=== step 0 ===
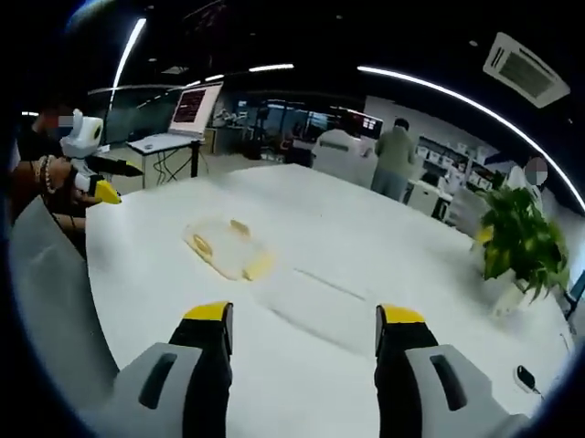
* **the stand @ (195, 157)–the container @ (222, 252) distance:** 0.709 m
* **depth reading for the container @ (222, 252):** 0.333 m
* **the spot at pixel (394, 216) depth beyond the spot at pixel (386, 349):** 0.682 m
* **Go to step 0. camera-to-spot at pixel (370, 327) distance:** 0.255 m
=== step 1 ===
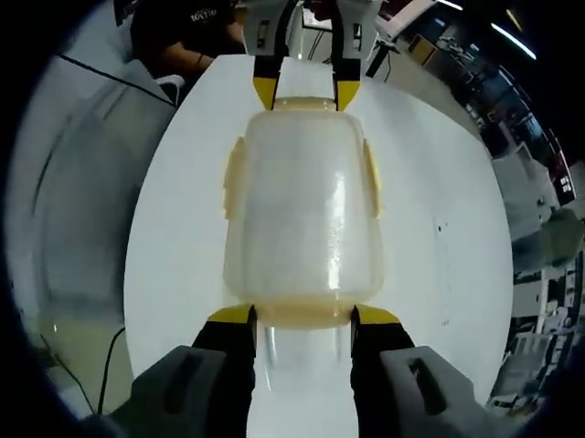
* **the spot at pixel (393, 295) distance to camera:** 0.283 m
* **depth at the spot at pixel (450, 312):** 0.296 m
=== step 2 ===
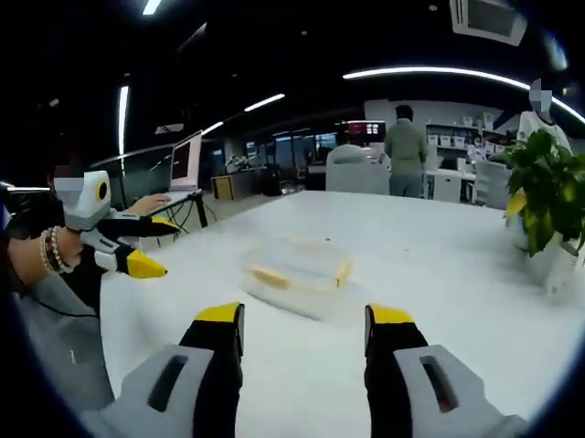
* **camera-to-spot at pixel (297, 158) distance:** 5.128 m
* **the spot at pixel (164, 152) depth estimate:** 4.286 m
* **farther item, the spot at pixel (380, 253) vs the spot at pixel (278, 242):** the spot at pixel (278, 242)
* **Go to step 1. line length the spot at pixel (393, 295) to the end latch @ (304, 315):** 0.235 m
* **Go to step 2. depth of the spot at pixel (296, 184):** 5.033 m
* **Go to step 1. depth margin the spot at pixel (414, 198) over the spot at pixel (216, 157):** 0.059 m
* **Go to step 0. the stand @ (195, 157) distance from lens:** 0.810 m
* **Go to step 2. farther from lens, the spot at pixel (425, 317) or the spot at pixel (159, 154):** the spot at pixel (159, 154)
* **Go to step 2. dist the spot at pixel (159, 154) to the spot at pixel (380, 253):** 5.996 m
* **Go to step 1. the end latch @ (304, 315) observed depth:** 0.117 m
